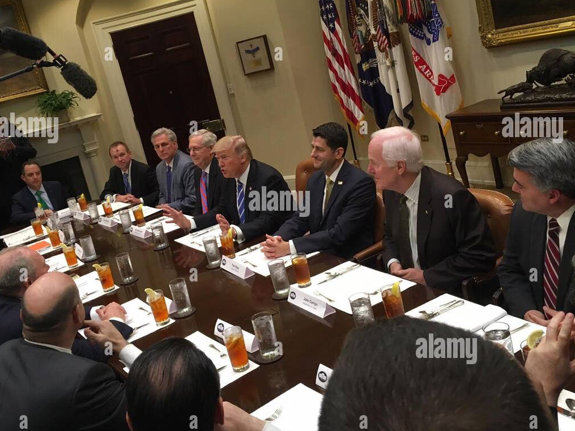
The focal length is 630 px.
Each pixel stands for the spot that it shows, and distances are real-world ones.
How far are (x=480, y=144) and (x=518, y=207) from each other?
307 centimetres

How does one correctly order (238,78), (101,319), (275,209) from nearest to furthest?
(101,319) < (275,209) < (238,78)

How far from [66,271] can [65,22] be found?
5595 millimetres

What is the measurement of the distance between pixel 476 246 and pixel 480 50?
3.55 meters

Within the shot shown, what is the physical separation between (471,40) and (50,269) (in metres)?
4.26

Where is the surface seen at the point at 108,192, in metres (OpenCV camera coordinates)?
(-1.81, -0.23, 6.38)

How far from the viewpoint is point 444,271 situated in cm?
292

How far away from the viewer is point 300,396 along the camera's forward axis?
1.85m

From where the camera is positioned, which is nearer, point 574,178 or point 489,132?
point 574,178

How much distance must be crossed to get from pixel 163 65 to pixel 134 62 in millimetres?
403

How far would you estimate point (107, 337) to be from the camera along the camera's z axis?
2.46 meters

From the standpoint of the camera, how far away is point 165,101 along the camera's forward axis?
8.68m

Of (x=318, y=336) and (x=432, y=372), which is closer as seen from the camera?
(x=432, y=372)

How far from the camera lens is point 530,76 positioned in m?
5.08

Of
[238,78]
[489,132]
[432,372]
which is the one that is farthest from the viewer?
[238,78]

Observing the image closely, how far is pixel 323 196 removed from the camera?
3.83 meters

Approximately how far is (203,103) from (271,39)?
1455 millimetres

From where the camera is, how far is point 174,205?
5.40 m

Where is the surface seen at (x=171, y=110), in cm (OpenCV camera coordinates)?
(-159, -144, 870)

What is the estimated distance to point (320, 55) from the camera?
7.58 metres

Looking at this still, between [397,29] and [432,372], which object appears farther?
[397,29]

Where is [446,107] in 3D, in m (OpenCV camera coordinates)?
(1.50, -1.02, 6.03)

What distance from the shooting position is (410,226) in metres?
3.17
